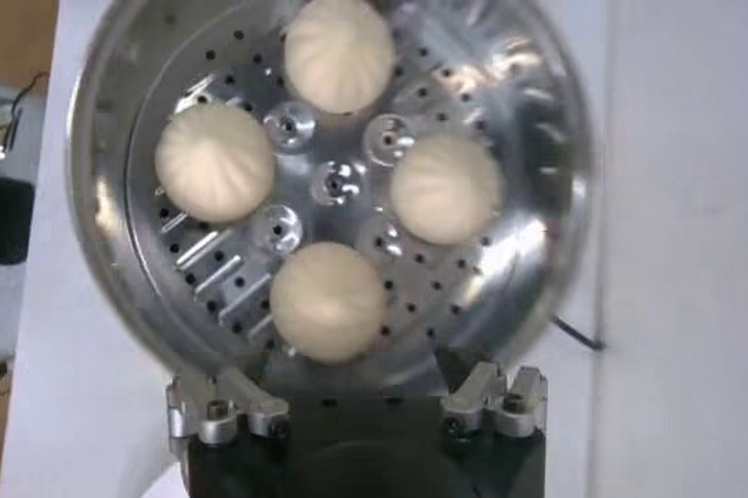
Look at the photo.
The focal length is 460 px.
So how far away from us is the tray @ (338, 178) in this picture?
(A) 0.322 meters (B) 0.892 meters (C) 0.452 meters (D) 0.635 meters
(A)

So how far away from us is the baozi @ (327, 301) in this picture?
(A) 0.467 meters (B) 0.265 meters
(B)

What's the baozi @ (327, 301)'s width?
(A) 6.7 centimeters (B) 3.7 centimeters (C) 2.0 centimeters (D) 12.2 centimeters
(A)

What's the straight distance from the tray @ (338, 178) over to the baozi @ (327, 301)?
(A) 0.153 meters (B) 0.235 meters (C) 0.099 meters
(C)

